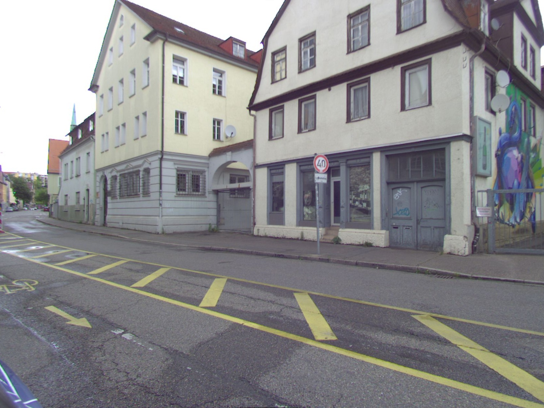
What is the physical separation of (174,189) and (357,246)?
11.4 metres

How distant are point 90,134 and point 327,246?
2551 cm

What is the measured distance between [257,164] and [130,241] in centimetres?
729

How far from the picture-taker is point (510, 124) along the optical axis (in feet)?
44.6

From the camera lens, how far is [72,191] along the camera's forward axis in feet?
111

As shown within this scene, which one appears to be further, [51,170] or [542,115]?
[51,170]

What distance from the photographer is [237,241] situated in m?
15.5

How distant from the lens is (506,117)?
13.2 meters

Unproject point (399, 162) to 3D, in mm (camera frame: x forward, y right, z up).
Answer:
(13465, 5058, 1622)

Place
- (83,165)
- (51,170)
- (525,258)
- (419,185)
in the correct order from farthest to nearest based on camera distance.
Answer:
(51,170) → (83,165) → (419,185) → (525,258)

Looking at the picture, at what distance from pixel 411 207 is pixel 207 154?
13.0 m

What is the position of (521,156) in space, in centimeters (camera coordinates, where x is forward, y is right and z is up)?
(1442, 1061, 198)

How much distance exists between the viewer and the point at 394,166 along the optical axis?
1316 centimetres

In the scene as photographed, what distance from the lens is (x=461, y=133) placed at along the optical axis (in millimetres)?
10498

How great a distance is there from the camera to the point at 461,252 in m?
10.3

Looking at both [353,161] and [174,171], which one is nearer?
[353,161]

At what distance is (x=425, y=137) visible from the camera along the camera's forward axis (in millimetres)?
11337

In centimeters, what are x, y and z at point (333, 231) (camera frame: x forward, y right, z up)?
(1439, 258, -114)

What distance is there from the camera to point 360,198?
44.0 ft

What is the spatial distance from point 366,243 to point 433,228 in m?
2.38

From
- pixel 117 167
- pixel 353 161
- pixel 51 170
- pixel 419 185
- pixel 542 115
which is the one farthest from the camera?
pixel 51 170

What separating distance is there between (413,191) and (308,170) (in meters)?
4.86

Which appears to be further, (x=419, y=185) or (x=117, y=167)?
(x=117, y=167)
